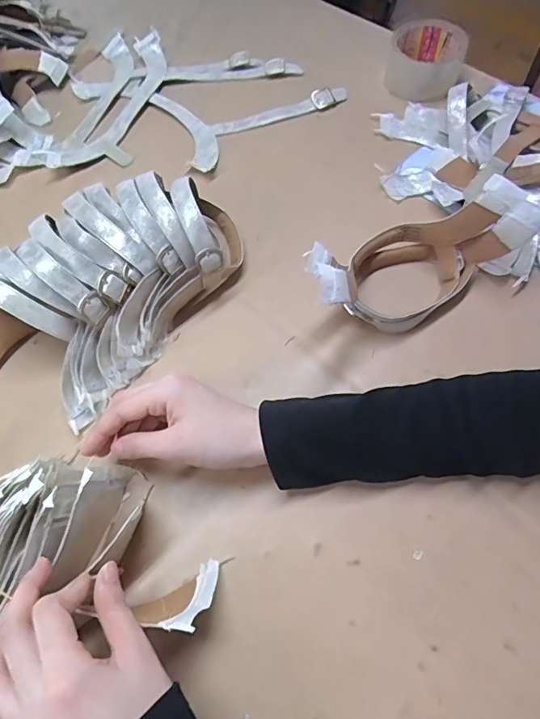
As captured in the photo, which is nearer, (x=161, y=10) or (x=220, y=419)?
(x=220, y=419)

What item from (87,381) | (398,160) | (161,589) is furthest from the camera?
(398,160)

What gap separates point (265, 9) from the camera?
0.688 metres

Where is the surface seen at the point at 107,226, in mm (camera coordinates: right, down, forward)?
(-141, -115, 408)

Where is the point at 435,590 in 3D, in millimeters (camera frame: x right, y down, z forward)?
(117, 163, 332)

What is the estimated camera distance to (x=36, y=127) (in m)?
0.587

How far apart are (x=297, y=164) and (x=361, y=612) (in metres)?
0.463

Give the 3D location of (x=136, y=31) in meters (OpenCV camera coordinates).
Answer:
(-0.189, -0.464, 0.666)

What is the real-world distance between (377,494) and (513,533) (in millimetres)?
102

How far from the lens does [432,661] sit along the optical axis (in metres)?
0.312

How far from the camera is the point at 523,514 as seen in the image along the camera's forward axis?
352 millimetres

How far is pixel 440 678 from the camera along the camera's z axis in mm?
307

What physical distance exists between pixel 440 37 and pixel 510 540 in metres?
0.603

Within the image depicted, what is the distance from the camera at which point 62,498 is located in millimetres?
330

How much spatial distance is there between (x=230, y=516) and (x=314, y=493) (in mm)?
67

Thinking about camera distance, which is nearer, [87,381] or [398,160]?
[87,381]

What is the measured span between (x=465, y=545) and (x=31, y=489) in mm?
308

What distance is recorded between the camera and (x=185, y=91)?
0.612 meters

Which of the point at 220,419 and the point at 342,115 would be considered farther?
the point at 342,115

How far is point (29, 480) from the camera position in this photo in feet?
1.045

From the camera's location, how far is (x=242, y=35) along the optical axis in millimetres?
672

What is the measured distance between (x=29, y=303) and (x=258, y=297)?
0.202 meters

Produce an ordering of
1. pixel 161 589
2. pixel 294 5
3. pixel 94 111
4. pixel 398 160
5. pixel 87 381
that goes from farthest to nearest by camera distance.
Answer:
pixel 294 5 > pixel 94 111 > pixel 398 160 > pixel 87 381 > pixel 161 589
